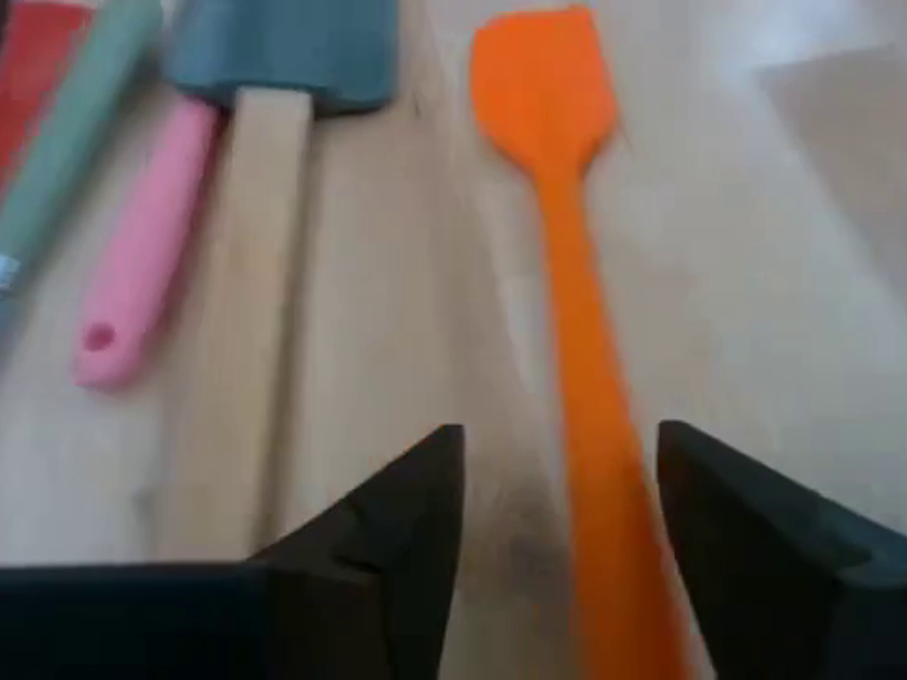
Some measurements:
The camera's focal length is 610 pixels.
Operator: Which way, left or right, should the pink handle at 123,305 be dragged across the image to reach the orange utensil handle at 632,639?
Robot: Right.
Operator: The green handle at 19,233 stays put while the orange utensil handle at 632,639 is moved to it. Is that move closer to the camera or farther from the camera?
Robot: Farther.
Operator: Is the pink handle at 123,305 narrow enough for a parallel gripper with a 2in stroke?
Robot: Yes.
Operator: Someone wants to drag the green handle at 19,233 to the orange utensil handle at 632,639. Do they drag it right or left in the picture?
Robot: Right.
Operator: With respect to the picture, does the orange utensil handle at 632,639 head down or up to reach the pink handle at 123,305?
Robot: Up.
